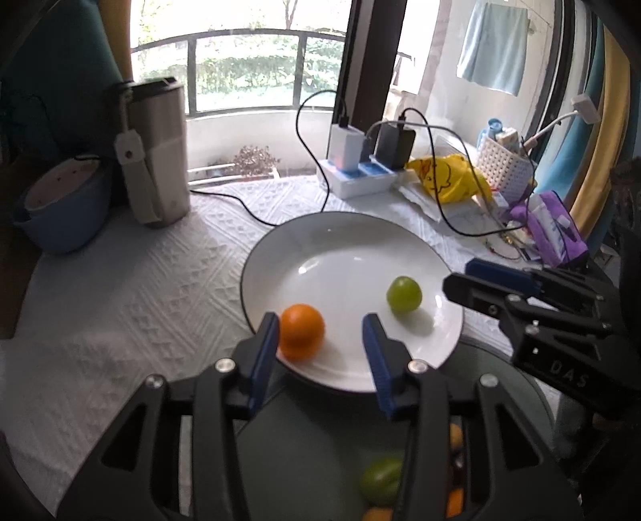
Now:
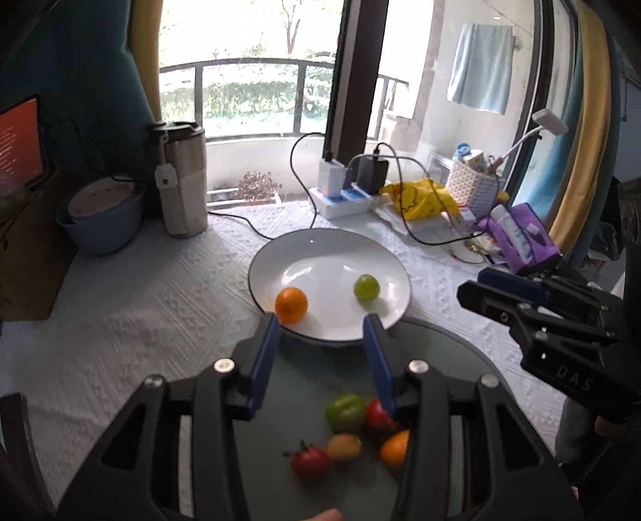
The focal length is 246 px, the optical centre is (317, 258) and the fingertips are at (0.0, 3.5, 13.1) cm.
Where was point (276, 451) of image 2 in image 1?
out of view
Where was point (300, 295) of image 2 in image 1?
[317, 317]
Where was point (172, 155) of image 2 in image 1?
[138, 118]
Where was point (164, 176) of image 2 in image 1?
[126, 148]
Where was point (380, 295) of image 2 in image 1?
[421, 305]
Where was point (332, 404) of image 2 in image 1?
[372, 475]
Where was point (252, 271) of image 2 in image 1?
[247, 272]
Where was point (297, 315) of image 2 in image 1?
[311, 348]
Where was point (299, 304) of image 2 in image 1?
[313, 333]
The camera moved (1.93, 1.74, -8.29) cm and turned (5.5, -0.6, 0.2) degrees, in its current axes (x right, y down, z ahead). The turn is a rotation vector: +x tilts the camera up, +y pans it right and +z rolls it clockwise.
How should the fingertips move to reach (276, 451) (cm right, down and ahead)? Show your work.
Match in image 1: out of view, so can't triangulate
Estimated depth ≈ 14.5 cm
Right of the camera ≈ -3.2 cm
Down from the camera ≈ 14.9 cm
Offset = (right, down, depth) − fingertips = (-3.2, 14.9, 14.5) − (0.0, 3.5, 13.1) = (-3.2, 11.4, 1.4) cm
Would the fingertips close on that exact spot? no
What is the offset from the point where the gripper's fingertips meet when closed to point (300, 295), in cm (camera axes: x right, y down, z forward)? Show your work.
Match in image 1: (317, 317)
Lens distortion: small
Without the rotation = (317, 317) rotated by (-5.5, 0.6, -0.2) degrees = (320, 343)
Disparity in y = 343 − 295 = 48 px
Pixels from centre = 343 − 258 = 85 px
Depth = (focal length × move down − pixels from centre × move ahead) / disparity = (246 × 1.74 − 85 × (-8.29)) / 48 = (428.04 − (-704.65)) / 48 = 1132.69 / 48 = 23.6 cm
Right of the camera = (x − centre x) × depth / focal length = (300 − 317) × 23.6 / 246 = -1.6 cm
Down from the camera = (y − centre y) × depth / focal length = (295 − 258) × 23.6 / 246 = 3.5 cm
Offset = (right, down, depth) − fingertips = (-1.6, 3.5, 23.6) − (0.0, 3.5, 13.1) = (-1.6, 0.0, 10.5) cm
Would the fingertips close on that exact spot? no
